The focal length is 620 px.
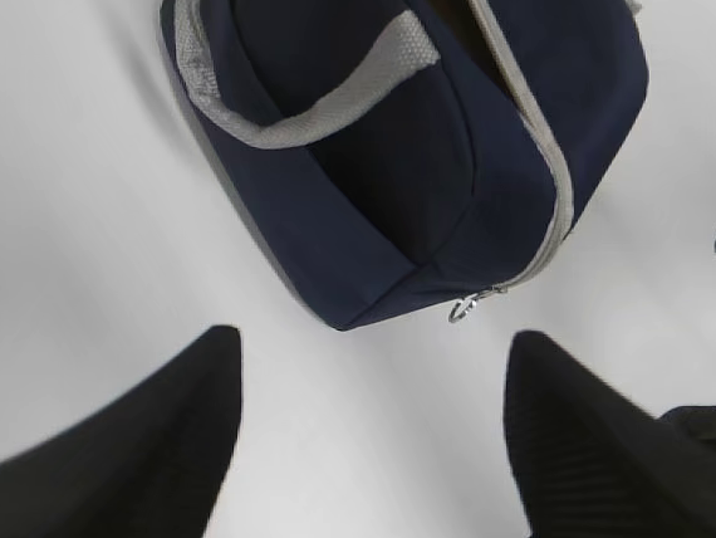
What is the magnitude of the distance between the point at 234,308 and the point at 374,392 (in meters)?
0.10

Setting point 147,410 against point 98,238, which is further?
point 98,238

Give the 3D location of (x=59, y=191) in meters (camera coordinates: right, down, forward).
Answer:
(-0.171, -0.044, 0.358)

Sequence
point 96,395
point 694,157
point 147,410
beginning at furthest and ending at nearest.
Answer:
point 694,157 → point 96,395 → point 147,410

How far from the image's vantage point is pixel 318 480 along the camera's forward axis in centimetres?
37.5

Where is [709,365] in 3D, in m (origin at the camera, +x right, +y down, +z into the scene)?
(0.256, 0.070, 0.454)

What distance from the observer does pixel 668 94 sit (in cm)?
50.6

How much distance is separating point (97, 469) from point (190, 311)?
301mm

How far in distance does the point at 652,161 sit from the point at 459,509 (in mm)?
305

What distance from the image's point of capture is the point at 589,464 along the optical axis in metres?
0.09

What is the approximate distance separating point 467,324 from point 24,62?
0.32m

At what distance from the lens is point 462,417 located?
16.01 inches

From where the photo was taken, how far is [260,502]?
1.193 feet

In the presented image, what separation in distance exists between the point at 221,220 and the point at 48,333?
4.42 inches

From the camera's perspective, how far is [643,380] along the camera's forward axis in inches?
17.37

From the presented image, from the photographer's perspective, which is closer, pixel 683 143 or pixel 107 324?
pixel 107 324

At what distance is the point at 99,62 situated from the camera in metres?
0.38

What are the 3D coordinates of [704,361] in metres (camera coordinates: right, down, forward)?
(0.253, 0.067, 0.454)

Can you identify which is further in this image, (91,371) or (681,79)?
(681,79)

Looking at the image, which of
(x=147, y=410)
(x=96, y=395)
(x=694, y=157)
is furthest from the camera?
(x=694, y=157)

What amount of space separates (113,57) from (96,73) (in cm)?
1.5

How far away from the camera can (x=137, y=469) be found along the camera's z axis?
7.6 centimetres

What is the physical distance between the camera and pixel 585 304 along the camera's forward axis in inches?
17.52
